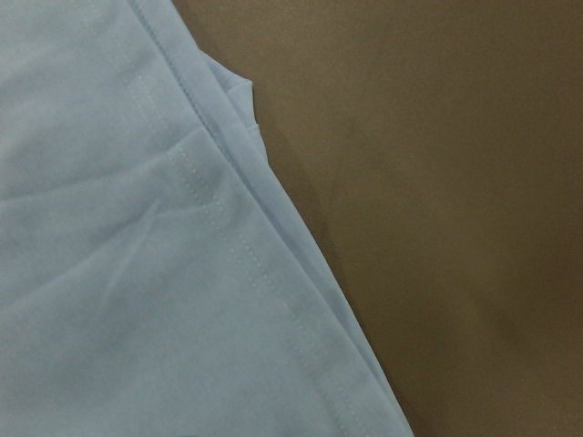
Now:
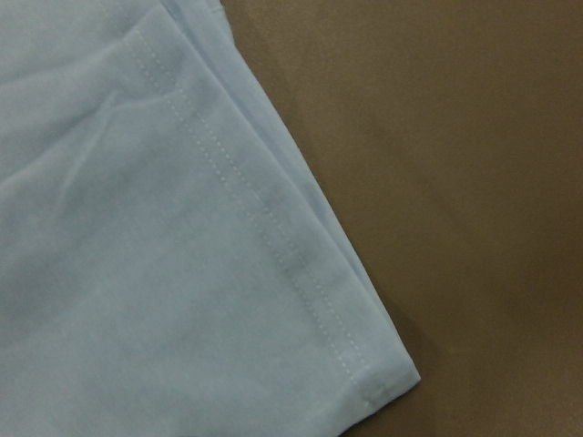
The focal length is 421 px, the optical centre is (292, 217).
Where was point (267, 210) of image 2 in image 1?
[294, 316]
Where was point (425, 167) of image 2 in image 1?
[441, 280]
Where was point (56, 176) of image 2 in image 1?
[103, 277]
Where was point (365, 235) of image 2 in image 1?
[384, 342]
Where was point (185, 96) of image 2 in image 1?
[222, 207]
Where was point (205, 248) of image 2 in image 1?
[236, 349]
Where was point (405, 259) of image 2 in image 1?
[420, 365]
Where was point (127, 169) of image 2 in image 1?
[168, 273]
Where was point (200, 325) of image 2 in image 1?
[230, 421]
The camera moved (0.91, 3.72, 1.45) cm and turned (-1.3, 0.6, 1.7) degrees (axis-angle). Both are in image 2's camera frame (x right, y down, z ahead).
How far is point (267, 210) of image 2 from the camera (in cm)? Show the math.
In image 1: (294, 316)
Lens distortion: small
Without the rotation = (294, 316) rotated by (1.3, -0.6, -1.7) degrees = (292, 306)
Shift in y = 306 - 210 = 96 px
Pixels from centre = 306 - 217 = 89 px
Depth = (focal length * move down - pixels from centre * move ahead) / shift = (421 * 3.72 - 89 * 1.45) / 96 = (1566.12 - 129.05) / 96 = 1437.07 / 96 = 15.0 cm
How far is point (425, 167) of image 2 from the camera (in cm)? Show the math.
In image 1: (441, 280)
Lens distortion: small
Without the rotation = (441, 280) rotated by (1.3, -0.6, -1.7) degrees = (437, 266)
Shift in y = 266 - 167 = 99 px
Pixels from centre = 266 - 217 = 49 px
Depth = (focal length * move down - pixels from centre * move ahead) / shift = (421 * 3.72 - 49 * 1.45) / 99 = (1566.12 - 71.05) / 99 = 1495.07 / 99 = 15.1 cm
